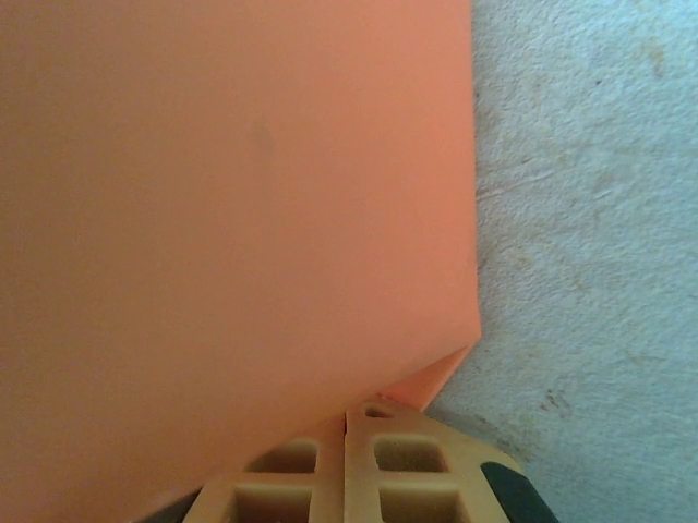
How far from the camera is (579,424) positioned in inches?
2.60

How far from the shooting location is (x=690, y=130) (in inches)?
1.99

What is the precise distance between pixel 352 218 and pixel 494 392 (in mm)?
41

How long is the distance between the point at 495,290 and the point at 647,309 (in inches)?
0.80

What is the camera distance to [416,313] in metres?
0.064

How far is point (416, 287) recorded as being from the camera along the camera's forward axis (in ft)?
0.209

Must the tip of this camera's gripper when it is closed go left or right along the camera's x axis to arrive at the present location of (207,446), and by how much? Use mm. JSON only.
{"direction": "left", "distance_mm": 18}

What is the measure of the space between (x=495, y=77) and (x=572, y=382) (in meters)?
0.047

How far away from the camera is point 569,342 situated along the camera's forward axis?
6.4cm

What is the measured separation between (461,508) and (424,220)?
0.040m

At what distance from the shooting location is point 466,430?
0.078m

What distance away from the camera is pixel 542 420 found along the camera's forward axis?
6.9 cm

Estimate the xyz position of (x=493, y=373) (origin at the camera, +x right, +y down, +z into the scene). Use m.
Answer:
(0.025, 0.019, 0.073)

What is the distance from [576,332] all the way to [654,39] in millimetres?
39

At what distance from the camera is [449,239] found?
66 mm

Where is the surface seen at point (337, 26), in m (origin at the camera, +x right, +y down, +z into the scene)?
(-0.001, -0.028, 0.051)

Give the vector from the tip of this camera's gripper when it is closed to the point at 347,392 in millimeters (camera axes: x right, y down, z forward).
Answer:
(-1, -14, -31)

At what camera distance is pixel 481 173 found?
2.61 inches

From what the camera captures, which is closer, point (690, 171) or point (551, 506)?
point (690, 171)

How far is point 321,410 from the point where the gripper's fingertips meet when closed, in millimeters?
33

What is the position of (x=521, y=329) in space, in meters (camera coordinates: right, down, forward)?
(0.028, 0.011, 0.068)
